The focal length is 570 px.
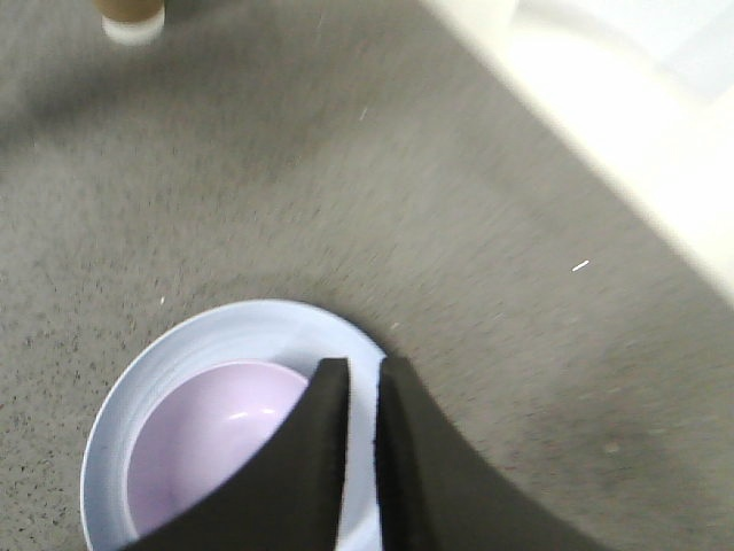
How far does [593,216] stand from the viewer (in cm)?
56.9

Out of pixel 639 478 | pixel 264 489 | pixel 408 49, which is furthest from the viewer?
pixel 408 49

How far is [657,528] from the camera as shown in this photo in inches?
17.14

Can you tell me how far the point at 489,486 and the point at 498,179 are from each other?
53.3 centimetres

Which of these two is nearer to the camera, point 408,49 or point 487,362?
point 487,362

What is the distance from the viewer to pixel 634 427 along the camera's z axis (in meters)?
0.472

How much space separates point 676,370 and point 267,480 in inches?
20.65

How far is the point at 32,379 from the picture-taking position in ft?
1.369

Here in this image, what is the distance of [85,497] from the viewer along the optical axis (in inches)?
14.36

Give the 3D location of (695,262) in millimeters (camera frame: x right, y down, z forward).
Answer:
(297, 6, 513)

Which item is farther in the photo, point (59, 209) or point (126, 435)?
point (59, 209)

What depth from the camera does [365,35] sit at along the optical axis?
0.651 metres

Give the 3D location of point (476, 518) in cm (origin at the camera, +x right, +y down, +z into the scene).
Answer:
(1.3, 3.0, 6.4)

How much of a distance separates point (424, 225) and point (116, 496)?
33.2 cm

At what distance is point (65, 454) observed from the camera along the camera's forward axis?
397 millimetres

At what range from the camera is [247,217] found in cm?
51.5

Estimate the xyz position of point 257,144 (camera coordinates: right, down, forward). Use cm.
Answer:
(-10.3, -10.9, 55.7)

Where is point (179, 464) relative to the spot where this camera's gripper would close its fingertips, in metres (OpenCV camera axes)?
(-0.124, 0.112, 0.270)

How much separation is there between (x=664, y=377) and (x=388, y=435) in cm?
49.5

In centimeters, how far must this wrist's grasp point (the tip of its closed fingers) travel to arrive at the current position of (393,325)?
36.6

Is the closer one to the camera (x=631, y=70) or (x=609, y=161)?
(x=631, y=70)

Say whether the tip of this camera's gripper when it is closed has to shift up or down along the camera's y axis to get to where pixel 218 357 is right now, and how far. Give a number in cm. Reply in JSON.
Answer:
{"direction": "down", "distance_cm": 4.7}

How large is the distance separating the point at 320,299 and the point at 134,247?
0.162 metres

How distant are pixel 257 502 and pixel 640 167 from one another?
519mm

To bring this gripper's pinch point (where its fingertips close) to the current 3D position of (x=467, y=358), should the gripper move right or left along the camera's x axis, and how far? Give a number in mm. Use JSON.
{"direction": "right", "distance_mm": 88}

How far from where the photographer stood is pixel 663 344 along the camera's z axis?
515mm

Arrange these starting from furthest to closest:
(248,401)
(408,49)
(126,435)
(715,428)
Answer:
(408,49)
(715,428)
(248,401)
(126,435)
